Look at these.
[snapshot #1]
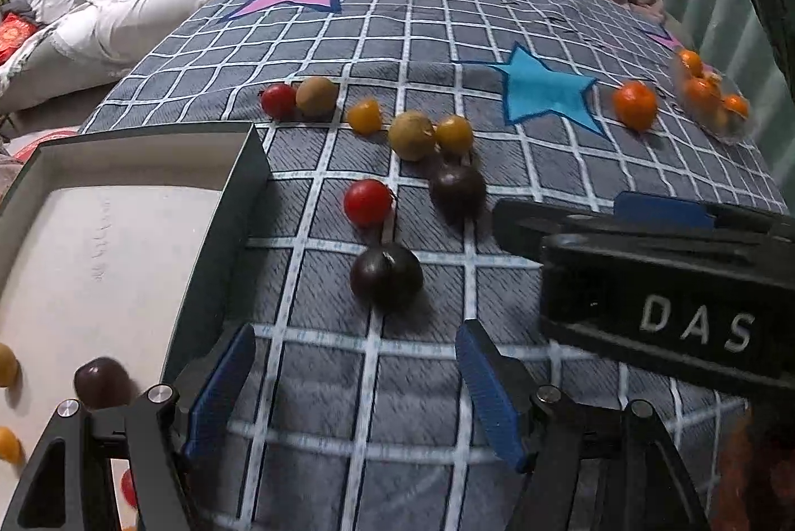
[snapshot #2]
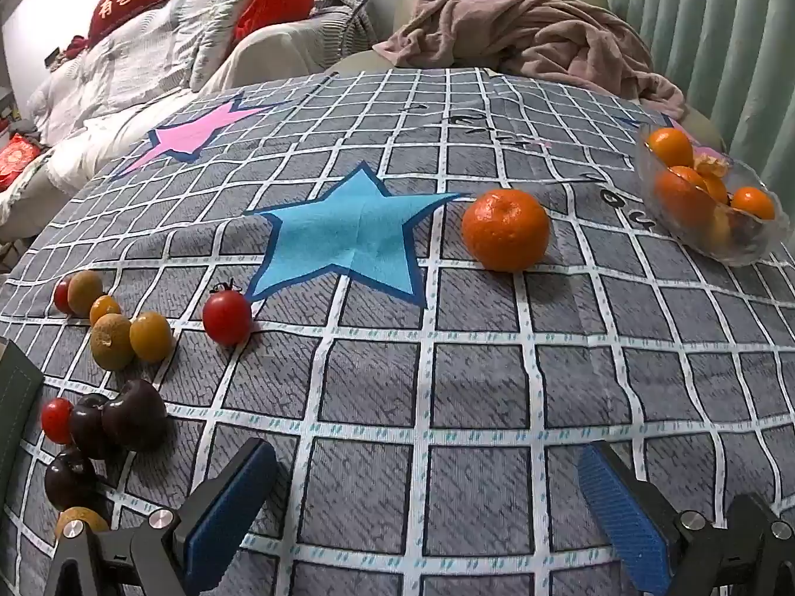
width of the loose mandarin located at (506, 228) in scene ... 4 cm
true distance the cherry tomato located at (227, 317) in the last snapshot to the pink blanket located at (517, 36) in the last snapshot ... 87 cm
